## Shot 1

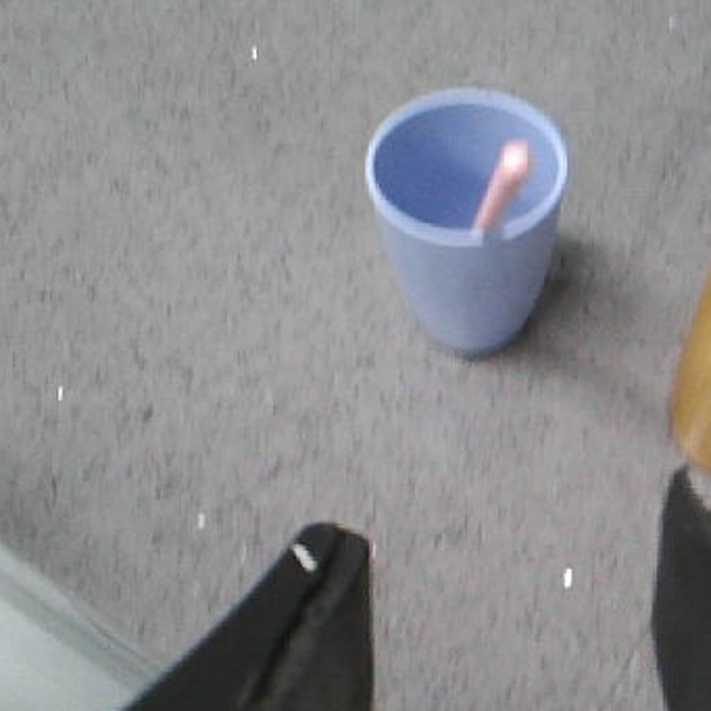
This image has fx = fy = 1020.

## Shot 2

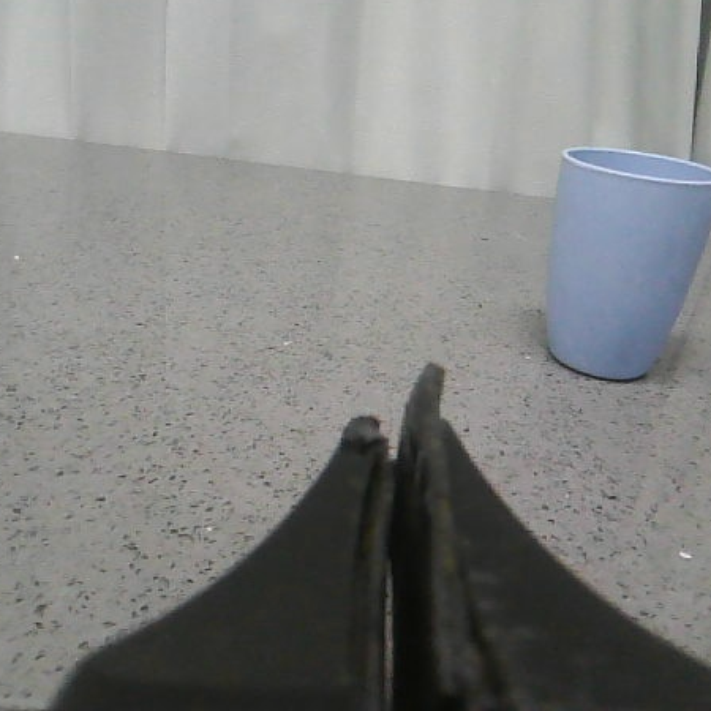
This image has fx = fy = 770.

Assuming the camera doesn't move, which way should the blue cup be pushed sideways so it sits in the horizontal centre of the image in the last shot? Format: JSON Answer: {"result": "left"}
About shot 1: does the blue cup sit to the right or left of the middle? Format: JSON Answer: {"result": "right"}
